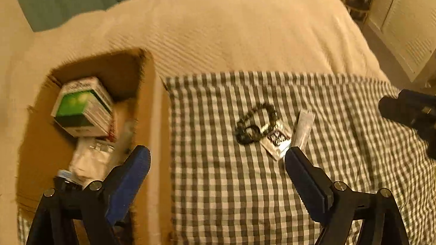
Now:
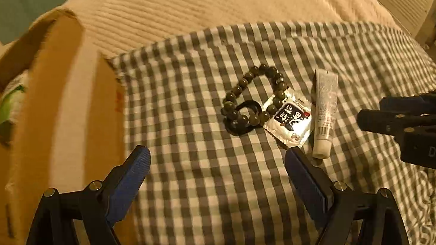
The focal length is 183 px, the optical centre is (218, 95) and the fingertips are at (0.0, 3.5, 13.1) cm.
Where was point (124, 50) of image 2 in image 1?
[170, 74]
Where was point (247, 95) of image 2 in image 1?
[252, 121]
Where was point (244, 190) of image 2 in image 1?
[243, 177]
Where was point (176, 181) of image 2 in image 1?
[202, 168]
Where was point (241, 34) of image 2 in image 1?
[254, 79]
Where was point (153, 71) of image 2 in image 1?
[192, 94]
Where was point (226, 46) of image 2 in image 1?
[243, 86]
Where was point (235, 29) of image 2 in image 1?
[251, 75]
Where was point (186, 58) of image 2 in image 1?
[216, 90]
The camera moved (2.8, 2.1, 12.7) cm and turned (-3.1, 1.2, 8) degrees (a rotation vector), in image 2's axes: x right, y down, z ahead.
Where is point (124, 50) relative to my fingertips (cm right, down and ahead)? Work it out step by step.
Match in image 1: (170, 74)
Lens distortion: too large to triangulate
Estimated depth ≈ 25.5 cm
Right of the camera ≈ -14.7 cm
Down from the camera ≈ -7.2 cm
Offset = (right, down, depth) - fingertips = (-14.7, -7.2, 25.5) - (0.0, 3.5, 13.1) = (-14.7, -10.7, 12.4) cm
Between the fingers? no
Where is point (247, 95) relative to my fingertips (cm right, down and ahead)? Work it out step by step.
Match in image 1: (252, 121)
Lens distortion: too large to triangulate
Estimated depth ≈ 22.2 cm
Right of the camera ≈ 3.7 cm
Down from the camera ≈ 0.0 cm
Offset = (right, down, depth) - fingertips = (3.7, 0.0, 22.2) - (0.0, 3.5, 13.1) = (3.7, -3.5, 9.1) cm
Between the fingers? no
